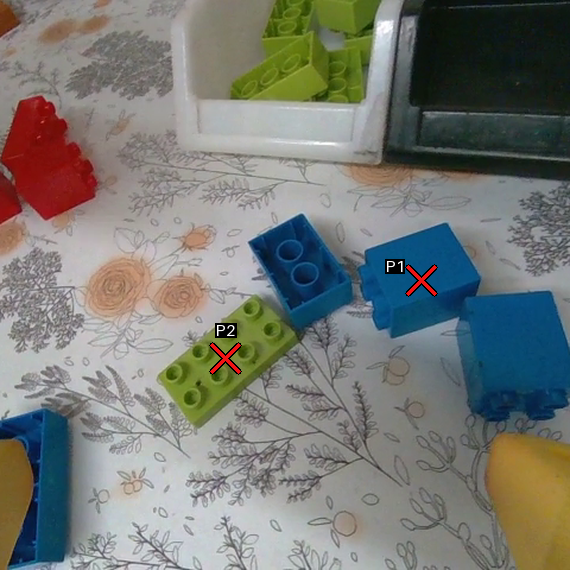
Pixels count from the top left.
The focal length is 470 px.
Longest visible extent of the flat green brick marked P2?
2.5 in.

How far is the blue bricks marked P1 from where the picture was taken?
7.6 in.

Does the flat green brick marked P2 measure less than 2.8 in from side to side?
Yep.

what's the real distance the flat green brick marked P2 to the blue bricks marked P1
3.7 in.

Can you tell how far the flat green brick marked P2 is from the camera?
8.7 in.

